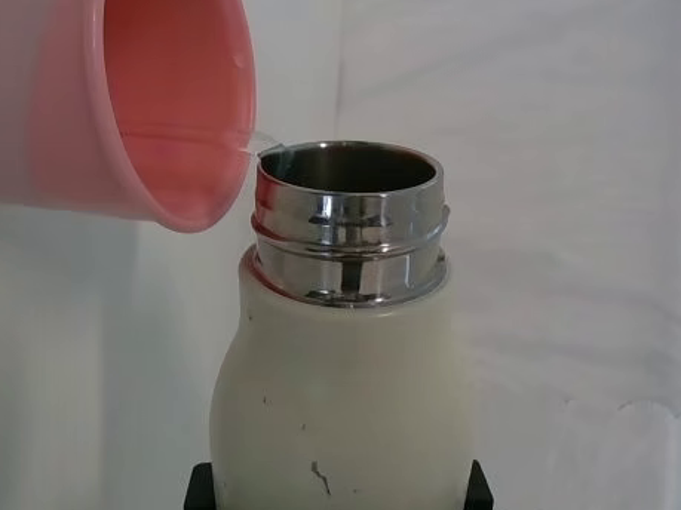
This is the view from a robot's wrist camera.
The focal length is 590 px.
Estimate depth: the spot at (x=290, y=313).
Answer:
4.6 inches.
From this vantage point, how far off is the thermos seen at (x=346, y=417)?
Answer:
4.8 inches.
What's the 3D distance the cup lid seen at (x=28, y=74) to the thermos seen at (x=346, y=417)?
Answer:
3.5 inches.
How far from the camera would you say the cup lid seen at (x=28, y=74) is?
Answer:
4.0 inches.
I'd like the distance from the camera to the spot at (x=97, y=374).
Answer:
8.7 inches.
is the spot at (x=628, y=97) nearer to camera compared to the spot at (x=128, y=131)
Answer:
No.
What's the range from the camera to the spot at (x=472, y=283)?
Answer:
19.3 inches.
